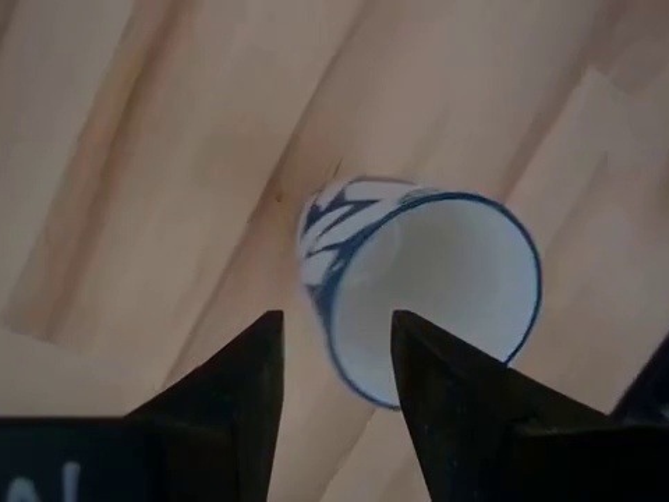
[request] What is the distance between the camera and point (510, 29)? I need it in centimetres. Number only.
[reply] 25.7
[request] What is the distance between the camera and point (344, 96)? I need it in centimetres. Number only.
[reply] 24.1
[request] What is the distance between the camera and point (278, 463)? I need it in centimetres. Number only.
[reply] 30.3
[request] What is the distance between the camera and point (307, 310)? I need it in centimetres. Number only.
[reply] 27.3
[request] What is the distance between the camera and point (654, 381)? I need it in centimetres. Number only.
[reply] 38.3
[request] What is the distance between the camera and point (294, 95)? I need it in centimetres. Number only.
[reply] 23.2
